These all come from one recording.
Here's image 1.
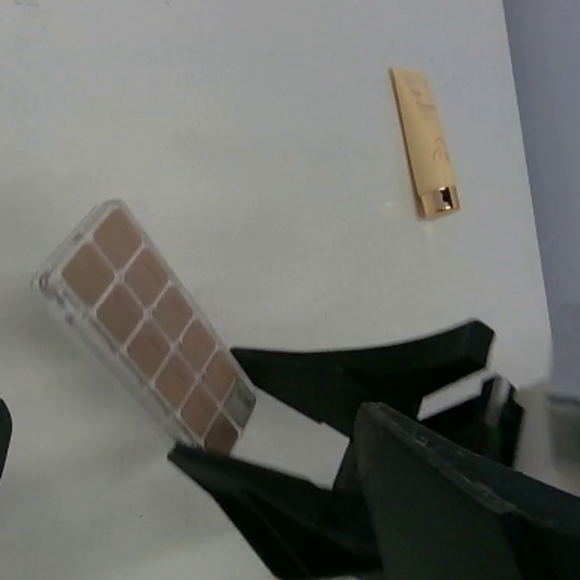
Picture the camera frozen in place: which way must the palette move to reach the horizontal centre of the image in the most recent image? right
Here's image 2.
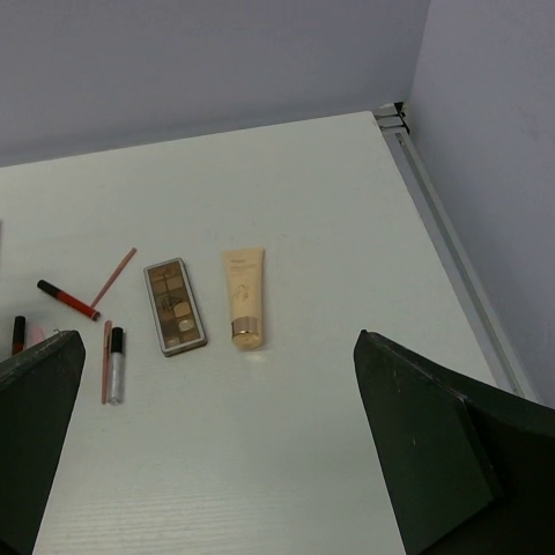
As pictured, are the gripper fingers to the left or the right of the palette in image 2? right
